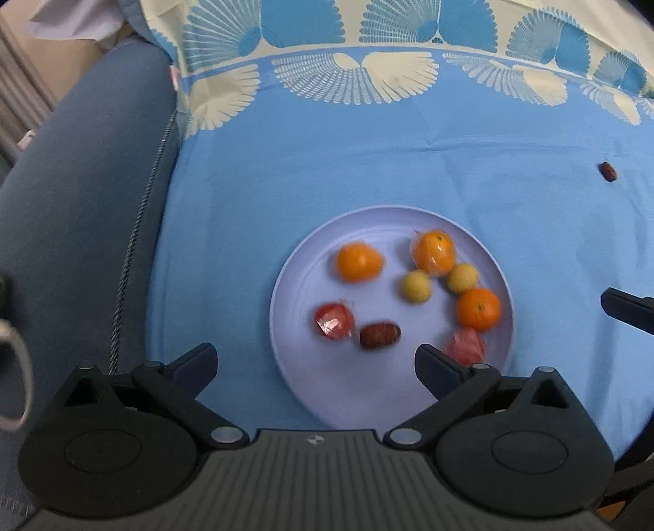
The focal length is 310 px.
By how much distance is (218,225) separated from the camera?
1.018 feet

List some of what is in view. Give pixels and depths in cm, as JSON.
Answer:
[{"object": "lilac plate", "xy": [368, 398], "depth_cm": 21.6}, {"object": "brown date", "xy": [379, 335], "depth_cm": 22.3}]

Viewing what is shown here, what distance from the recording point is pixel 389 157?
0.328 metres

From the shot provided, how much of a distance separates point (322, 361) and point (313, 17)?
0.498 meters

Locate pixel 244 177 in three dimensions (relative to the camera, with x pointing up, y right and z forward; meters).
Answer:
(0.114, -0.088, 0.340)

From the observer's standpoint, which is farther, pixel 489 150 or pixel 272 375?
pixel 489 150

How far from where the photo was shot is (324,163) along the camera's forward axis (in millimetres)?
335

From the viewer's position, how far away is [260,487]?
0.046 meters

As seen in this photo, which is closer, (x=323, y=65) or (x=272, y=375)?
(x=272, y=375)

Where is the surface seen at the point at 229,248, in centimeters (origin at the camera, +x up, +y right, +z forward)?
(2.4, -9.0, 29.6)

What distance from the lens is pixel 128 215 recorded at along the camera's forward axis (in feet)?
0.887

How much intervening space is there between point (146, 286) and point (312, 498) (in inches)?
11.58

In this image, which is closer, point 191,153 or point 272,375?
point 272,375

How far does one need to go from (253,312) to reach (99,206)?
0.598ft

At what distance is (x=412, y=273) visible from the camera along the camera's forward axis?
243mm

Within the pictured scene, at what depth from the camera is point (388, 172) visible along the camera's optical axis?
0.318m

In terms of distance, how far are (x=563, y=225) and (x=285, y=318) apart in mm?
319

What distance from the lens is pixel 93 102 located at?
0.250m
